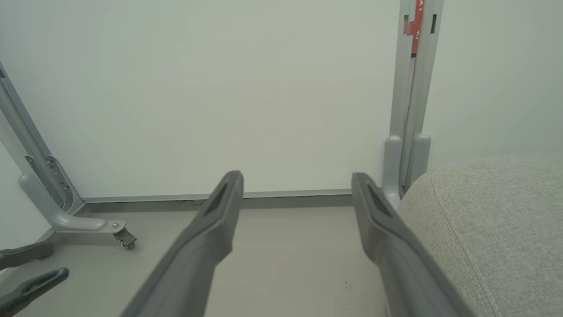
**How much farther away does point (188,115) sit than point (451,189)?
A) 357 millimetres
B) 565 millimetres**
A

**Judging from the image, how far is the white wall at (210,69) from point (219,95)?
A) 27 millimetres
B) 40 millimetres
C) 61 millimetres
D) 18 millimetres**
C

**camera to the white wall at (210,69) distance pls
A) 1845 millimetres
B) 1069 millimetres
C) 359 millimetres
D) 619 millimetres**
D

**How distant is point (188,115) from point (408,95)?
A) 528 millimetres
B) 186 millimetres
C) 110 millimetres
D) 313 millimetres**
A

